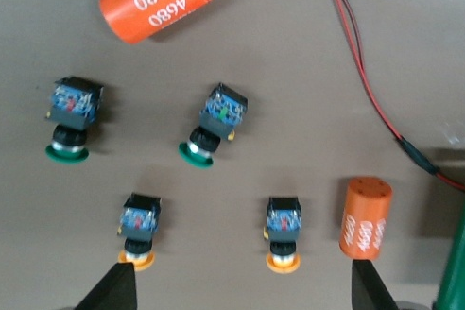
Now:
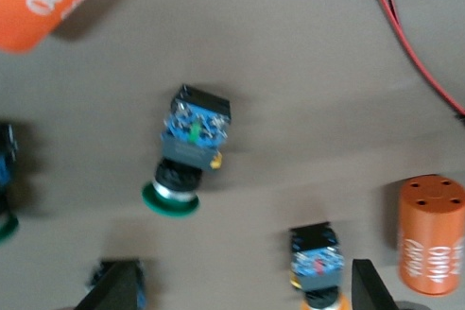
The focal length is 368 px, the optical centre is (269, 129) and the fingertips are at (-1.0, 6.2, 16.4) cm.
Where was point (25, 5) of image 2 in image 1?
[148, 19]
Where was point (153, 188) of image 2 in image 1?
[186, 145]
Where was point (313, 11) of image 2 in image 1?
[311, 53]
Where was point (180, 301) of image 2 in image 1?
[180, 236]
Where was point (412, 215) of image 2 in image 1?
[353, 198]
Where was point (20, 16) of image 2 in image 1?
[141, 25]
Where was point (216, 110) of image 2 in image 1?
[240, 102]
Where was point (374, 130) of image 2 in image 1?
[339, 138]
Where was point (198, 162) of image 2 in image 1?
[220, 133]
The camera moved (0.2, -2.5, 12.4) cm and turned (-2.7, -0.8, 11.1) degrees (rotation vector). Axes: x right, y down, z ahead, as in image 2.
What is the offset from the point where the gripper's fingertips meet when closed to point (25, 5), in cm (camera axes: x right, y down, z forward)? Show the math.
Match in image 1: (148, 19)
Lens distortion: small
With the camera's turn undone = (148, 19) rotated by (2.7, 0.8, -11.1) degrees = (131, 26)
Disparity in x = 131 - 25 = 106 px
Pixels from centre = 131 - 269 = -138 px
Depth = (focal length * move right - pixels from centre * move ahead) / disparity = (368 * 0.2 - (-138) * 12.4) / 106 = (73.6 - (-1711.2)) / 106 = 1784.8 / 106 = 16.8 cm
Right of the camera: about -11.3 cm
Down from the camera: about -5.8 cm
From the fingertips = (right, down, depth) - fingertips = (-11.3, -5.8, 16.8) - (-1.0, 6.2, 16.4) = (-10.3, -12.0, 0.4) cm
Between the fingers? no
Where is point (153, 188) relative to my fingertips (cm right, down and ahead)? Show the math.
Match in image 1: (186, 145)
Lens distortion: small
With the camera's turn undone = (186, 145) rotated by (2.7, 0.8, -11.1) degrees = (194, 143)
Disparity in y = 143 - 188 = -45 px
Pixels from centre = 143 - 129 = 14 px
Depth = (focal length * move down - pixels from centre * move ahead) / disparity = (368 * (-2.5) - 14 * 12.4) / (-45) = (-920 - 173.6) / (-45) = -1093.6 / (-45) = 24.3 cm
Right of the camera = (x - centre x) * depth / focal length = (153 - 269) * 24.3 / 368 = -7.7 cm
Down from the camera = (y - centre y) * depth / focal length = (188 - 129) * 24.3 / 368 = 3.9 cm
From the fingertips = (right, down, depth) - fingertips = (-7.7, 3.9, 24.3) - (-1.0, 6.2, 16.4) = (-6.7, -2.3, 7.9) cm
Between the fingers? no
